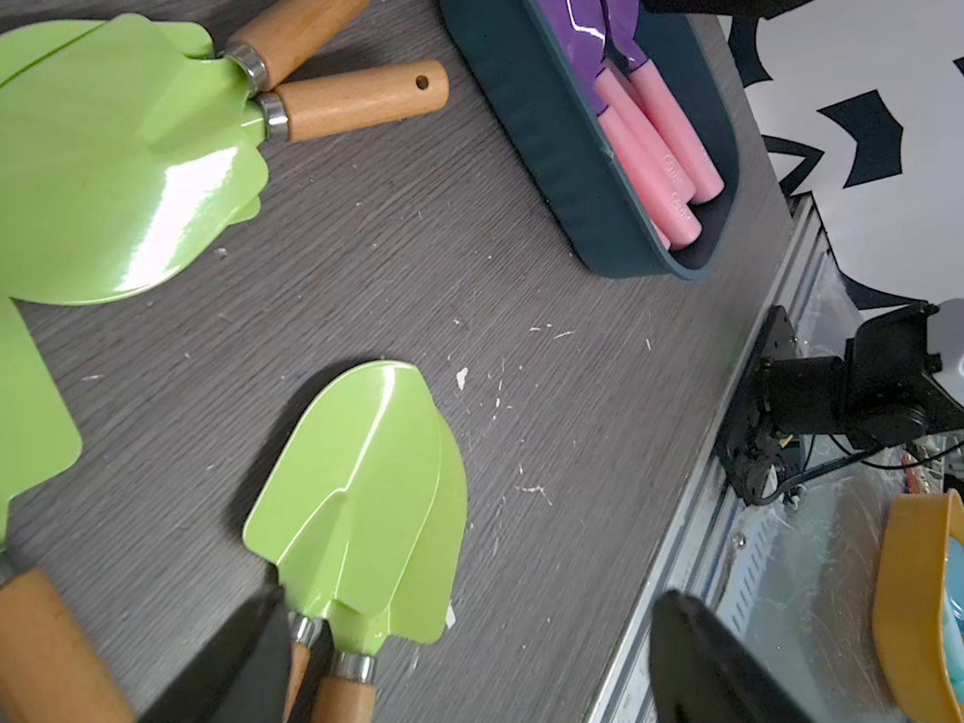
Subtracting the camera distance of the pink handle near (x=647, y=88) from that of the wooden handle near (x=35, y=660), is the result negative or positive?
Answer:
negative
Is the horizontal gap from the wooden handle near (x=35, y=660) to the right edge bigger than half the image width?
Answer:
yes
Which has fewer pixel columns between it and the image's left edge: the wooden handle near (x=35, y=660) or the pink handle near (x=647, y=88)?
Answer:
the wooden handle
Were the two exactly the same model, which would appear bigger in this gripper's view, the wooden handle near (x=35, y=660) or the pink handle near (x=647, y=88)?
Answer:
the wooden handle
